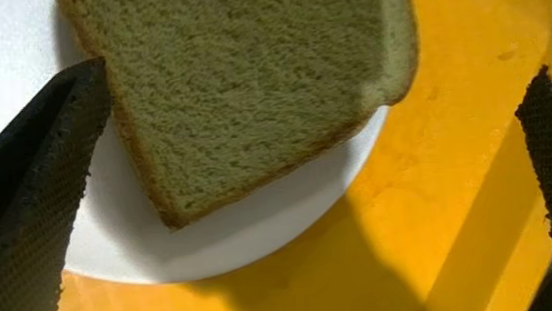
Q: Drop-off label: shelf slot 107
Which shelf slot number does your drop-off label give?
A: The drop-off label gives shelf slot 107.
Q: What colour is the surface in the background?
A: Yellow-orange
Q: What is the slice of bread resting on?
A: A plate
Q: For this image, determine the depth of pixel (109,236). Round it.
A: 0.23 m
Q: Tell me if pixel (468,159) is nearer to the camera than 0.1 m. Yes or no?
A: No
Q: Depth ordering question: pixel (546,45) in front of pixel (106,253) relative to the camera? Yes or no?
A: No
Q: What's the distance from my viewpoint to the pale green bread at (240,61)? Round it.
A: 0.21 m
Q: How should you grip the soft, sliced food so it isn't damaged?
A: Gently, without squashing it
